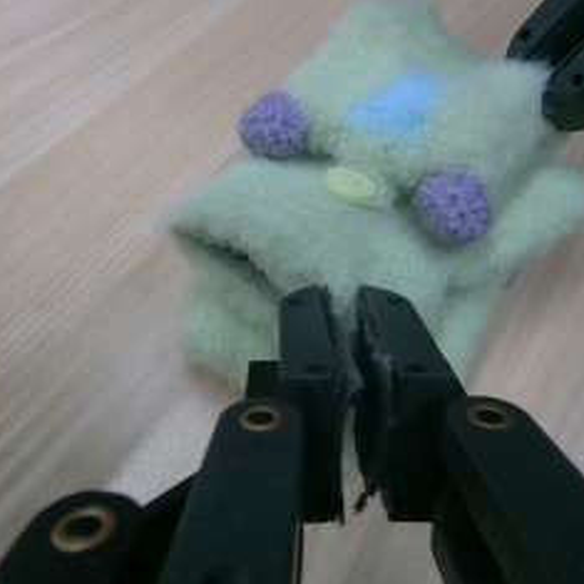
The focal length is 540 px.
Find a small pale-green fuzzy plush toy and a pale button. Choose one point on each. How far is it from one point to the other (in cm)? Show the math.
Small pale-green fuzzy plush toy: pixel (401, 192), depth ~ 11.6 cm
Pale button: pixel (351, 187), depth ~ 11.4 cm
Gap in the image plane ~ 1.1 cm
Depth gap = 11.6 - 11.4 = 0.2 cm
Distance = sqrt(gap in the image plane**2 + depth gap**2) = sqrt(1.1**2 + 0.2**2) = 1.1 cm
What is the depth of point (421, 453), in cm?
7.4
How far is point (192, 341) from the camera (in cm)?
11.3
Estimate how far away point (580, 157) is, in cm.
18.1
